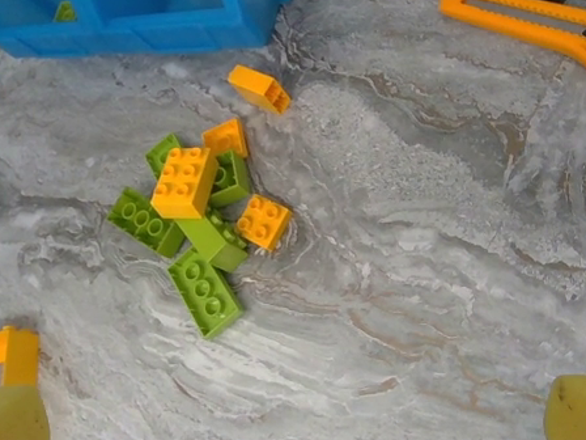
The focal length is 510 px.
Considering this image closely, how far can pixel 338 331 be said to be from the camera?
0.321 meters

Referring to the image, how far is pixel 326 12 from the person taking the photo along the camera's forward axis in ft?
1.340

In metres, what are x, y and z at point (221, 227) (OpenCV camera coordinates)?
(-0.049, 0.005, 0.354)

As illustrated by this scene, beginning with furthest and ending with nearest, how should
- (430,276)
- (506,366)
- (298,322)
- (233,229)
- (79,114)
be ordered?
(79,114) → (233,229) → (298,322) → (430,276) → (506,366)

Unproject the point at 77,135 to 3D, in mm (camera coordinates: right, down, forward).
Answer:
(-206, -81, 485)

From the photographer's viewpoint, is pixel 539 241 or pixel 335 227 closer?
pixel 539 241

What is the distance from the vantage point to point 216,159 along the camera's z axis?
367 mm

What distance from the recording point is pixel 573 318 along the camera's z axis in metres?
0.272

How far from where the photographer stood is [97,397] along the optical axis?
1.243ft

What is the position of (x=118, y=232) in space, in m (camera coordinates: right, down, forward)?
(-0.145, 0.010, 0.423)

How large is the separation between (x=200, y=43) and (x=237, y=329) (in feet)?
0.753

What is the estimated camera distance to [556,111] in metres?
0.310

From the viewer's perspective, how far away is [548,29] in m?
0.316

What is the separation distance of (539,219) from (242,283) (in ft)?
0.639

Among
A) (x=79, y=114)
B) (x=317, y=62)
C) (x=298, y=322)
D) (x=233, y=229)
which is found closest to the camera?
(x=298, y=322)

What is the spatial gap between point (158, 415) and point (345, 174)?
0.211 metres

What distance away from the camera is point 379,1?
1.279ft

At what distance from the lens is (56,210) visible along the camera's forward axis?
0.462 m

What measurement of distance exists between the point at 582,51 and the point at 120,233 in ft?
1.168

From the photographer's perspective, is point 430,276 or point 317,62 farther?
point 317,62

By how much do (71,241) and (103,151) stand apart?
0.086 metres

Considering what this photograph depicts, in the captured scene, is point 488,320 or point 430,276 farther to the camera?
point 430,276

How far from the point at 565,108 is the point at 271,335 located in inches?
9.16
